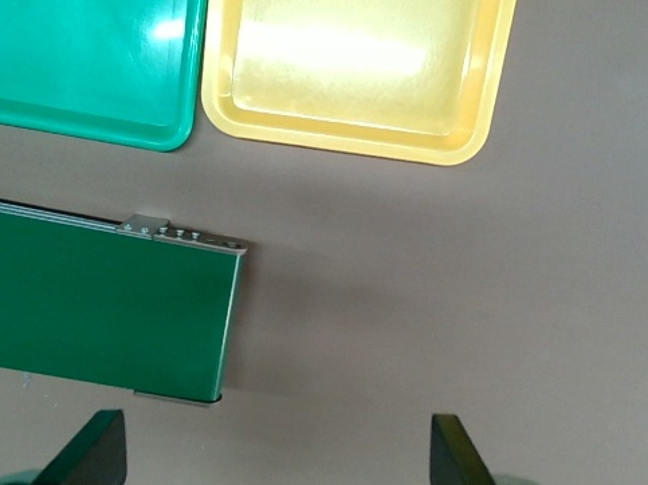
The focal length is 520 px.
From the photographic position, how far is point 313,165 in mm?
509

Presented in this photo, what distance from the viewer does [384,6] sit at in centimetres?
47.3

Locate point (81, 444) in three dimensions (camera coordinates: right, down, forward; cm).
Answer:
(-6.0, 5.0, 12.7)

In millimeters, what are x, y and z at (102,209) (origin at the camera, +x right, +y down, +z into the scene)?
(-221, -33, 514)

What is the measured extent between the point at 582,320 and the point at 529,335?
5.9 centimetres

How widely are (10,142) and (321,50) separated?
1.028 ft

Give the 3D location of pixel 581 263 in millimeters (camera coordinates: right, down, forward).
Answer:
(269, 22, 543)

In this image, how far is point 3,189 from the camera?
506mm

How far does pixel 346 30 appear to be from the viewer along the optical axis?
1.567 ft

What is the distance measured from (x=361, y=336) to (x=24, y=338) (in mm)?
327

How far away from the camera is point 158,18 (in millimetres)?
469

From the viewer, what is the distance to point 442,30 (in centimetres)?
47.9

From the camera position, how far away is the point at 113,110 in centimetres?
48.8

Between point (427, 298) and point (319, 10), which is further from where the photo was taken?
point (427, 298)

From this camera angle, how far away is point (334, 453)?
59.4 centimetres

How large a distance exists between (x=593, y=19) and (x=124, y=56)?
44.0 cm

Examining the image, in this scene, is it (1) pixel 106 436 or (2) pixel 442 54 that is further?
(2) pixel 442 54

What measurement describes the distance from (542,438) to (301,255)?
353mm

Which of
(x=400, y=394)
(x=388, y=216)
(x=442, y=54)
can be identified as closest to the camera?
(x=442, y=54)

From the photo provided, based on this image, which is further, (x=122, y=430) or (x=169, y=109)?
(x=169, y=109)

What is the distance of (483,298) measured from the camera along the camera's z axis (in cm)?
55.0

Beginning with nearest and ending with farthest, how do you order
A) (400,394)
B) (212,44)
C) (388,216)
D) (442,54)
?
(212,44) < (442,54) < (388,216) < (400,394)

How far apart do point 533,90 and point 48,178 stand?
47.9cm
